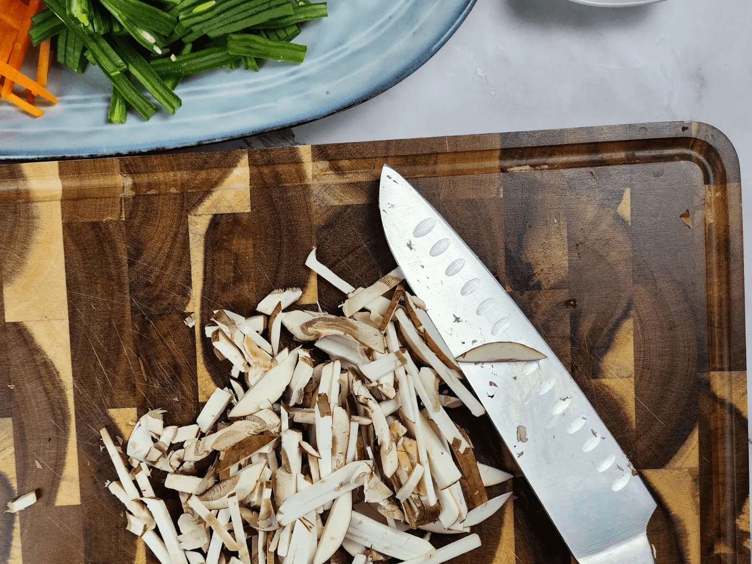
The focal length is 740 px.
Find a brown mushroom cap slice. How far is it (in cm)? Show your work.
Position in the image: (500, 353)
Endpoints: (457, 355), (545, 355)
Apparent span = 545 - 457 = 88 px
Physical span ≈ 3.3 cm
Distance from the camera = focal length · physical span / apparent span = 740 · 3.3 / 88 = 27.8 cm
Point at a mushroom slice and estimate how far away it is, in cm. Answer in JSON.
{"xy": [425, 559], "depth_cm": 29.0}
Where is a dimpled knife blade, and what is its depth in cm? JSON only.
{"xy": [517, 388], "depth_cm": 28.2}
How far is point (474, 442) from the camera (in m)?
0.30
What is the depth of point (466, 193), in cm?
29.4
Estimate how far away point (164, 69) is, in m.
0.28
